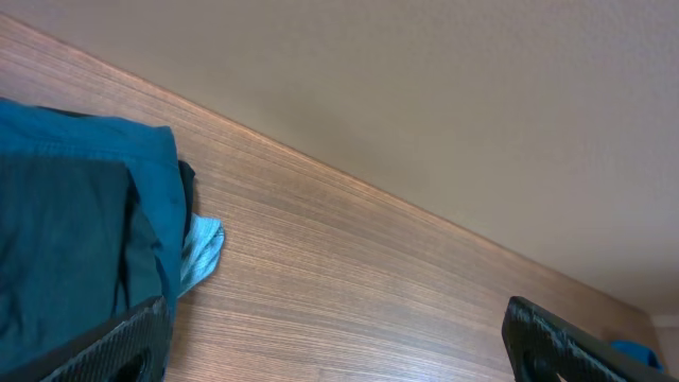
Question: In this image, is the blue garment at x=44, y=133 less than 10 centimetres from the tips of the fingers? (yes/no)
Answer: no

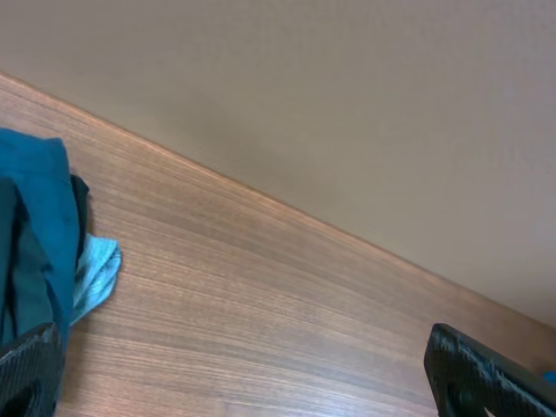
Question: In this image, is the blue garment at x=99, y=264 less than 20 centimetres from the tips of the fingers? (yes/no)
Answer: no

